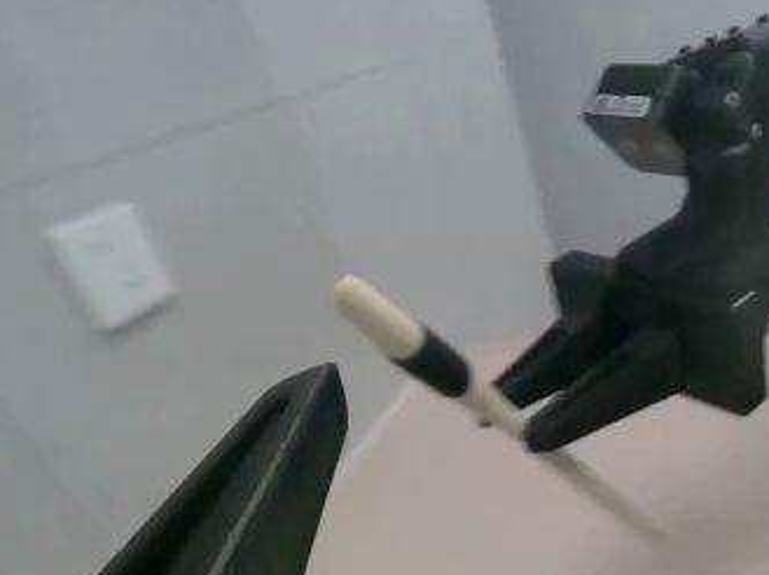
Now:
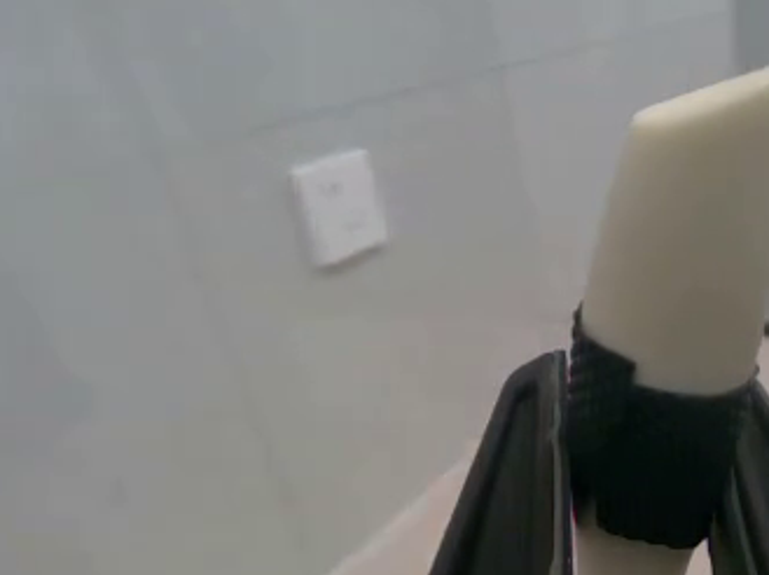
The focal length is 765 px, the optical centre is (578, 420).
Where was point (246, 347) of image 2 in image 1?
[32, 426]
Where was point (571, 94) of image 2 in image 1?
[344, 123]
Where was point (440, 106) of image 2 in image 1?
[205, 149]
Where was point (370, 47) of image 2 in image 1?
[113, 97]
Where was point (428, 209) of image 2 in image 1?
[214, 254]
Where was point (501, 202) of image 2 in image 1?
[292, 238]
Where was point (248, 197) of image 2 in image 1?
[2, 267]
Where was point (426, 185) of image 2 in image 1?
[206, 231]
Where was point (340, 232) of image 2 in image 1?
[117, 291]
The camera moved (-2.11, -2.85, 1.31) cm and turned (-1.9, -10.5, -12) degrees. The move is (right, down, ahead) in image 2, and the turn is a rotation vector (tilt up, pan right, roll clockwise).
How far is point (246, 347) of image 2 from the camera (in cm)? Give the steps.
Match in image 1: (32, 426)
Lens distortion: too large to triangulate
Depth by eye ≈ 59.9 cm
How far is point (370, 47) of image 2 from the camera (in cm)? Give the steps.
Match in image 1: (113, 97)
Lens distortion: too large to triangulate
Depth by eye ≈ 66.2 cm
